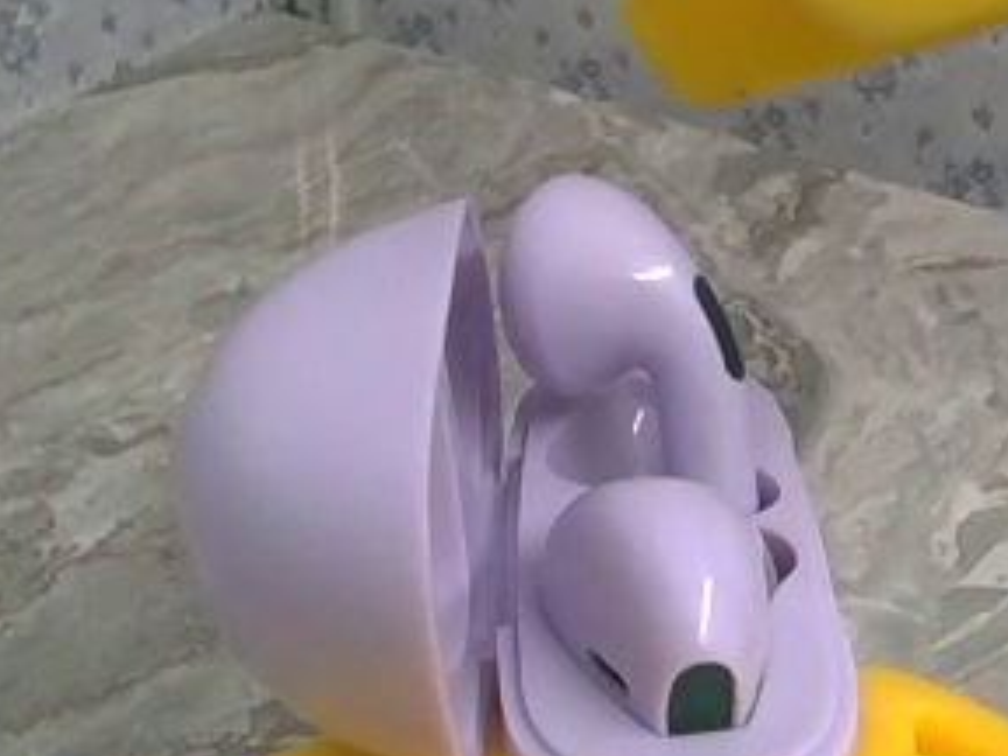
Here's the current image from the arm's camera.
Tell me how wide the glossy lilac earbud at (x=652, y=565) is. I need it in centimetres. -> 1.3
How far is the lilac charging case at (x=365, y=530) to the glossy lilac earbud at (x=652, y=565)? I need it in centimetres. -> 1.6
